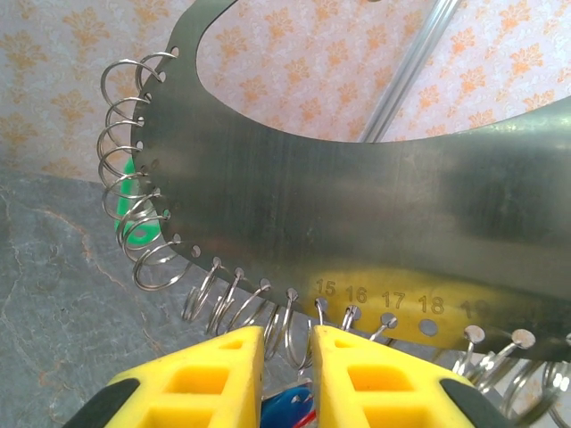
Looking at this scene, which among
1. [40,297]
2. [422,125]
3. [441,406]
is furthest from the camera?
[422,125]

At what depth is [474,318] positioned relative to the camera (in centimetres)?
8.2

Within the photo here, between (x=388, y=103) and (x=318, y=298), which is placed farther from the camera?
(x=388, y=103)

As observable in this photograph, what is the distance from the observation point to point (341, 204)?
0.102 m

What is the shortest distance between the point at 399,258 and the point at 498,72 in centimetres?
71.6

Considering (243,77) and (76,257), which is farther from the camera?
(243,77)

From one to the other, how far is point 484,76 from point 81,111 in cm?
73.2

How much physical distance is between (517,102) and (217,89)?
1.773ft

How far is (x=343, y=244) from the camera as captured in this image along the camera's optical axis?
101 mm

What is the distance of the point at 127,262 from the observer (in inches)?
18.12

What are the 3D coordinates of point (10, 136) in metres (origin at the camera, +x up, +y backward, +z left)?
(0.118, -0.550, 0.444)

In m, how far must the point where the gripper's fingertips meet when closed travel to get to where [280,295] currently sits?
0.023

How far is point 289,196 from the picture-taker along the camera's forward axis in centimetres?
11.0

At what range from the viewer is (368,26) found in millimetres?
703

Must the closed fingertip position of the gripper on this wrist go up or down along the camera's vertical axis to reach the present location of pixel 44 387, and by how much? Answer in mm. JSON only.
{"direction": "down", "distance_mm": 117}

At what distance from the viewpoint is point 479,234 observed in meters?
0.080

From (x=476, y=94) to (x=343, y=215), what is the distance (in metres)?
0.710

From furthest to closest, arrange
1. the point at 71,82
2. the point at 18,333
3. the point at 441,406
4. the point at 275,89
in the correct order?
the point at 275,89 → the point at 71,82 → the point at 18,333 → the point at 441,406

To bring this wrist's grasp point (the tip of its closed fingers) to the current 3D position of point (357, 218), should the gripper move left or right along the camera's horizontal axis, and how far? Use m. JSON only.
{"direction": "right", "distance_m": 0.019}

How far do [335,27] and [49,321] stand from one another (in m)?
0.662

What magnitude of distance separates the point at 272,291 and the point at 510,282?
0.068 meters

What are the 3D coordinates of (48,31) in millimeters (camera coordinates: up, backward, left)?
(257, -494, 344)

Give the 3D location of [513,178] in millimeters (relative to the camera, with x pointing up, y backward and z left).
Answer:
(7, -77, -50)

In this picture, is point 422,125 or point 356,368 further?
point 422,125

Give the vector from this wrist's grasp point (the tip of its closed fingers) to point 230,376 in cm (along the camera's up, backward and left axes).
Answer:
(0.3, 2.7, 1.2)

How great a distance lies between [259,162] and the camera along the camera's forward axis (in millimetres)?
113

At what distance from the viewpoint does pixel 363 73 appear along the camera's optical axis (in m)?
0.763
